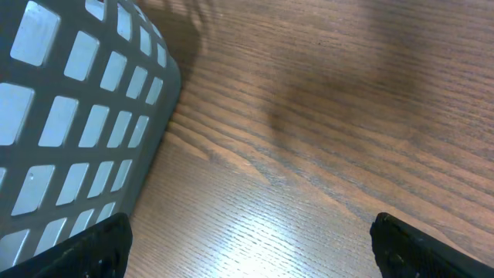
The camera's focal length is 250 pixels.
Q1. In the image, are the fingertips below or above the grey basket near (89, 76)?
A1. Below.

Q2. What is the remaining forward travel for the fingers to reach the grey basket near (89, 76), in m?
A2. 0.059 m.

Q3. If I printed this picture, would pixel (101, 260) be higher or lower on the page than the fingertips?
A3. Lower.

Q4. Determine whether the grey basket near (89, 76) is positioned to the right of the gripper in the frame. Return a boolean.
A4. False

